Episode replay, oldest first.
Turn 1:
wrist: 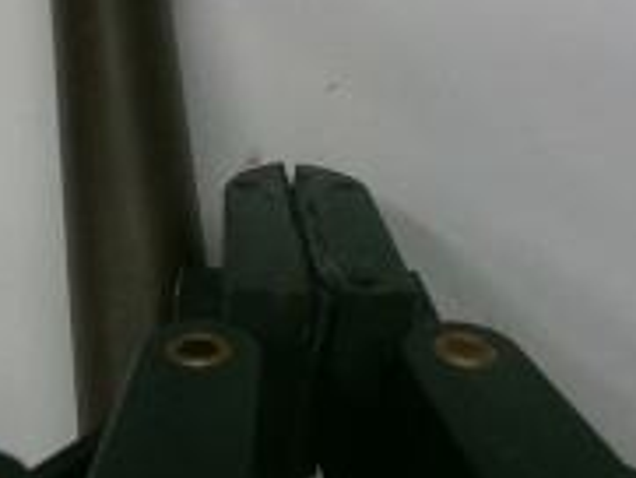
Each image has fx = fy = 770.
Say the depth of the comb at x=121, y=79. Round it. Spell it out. eleven centimetres
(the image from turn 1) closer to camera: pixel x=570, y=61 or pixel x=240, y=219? pixel x=240, y=219
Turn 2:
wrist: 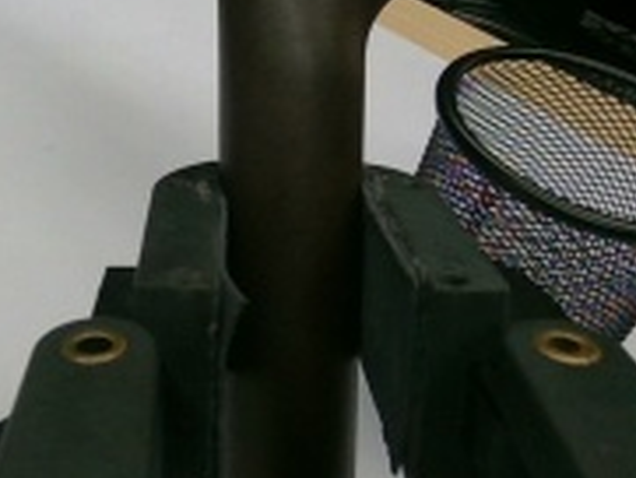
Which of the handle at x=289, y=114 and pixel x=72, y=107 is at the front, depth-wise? the handle at x=289, y=114
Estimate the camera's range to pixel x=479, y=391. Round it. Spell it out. seven centimetres
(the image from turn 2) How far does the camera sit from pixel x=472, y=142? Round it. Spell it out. twenty-one centimetres
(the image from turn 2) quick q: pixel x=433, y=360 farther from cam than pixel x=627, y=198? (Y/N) N
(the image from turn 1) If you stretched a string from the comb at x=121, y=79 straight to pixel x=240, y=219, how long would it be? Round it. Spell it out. four centimetres
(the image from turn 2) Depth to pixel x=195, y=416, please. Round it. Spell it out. seven centimetres
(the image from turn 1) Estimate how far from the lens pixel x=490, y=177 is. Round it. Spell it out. twelve centimetres
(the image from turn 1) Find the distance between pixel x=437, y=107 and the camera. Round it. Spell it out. twelve centimetres
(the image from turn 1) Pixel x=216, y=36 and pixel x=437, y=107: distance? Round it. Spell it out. four centimetres
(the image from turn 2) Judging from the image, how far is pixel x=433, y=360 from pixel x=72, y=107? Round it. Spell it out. thirty centimetres
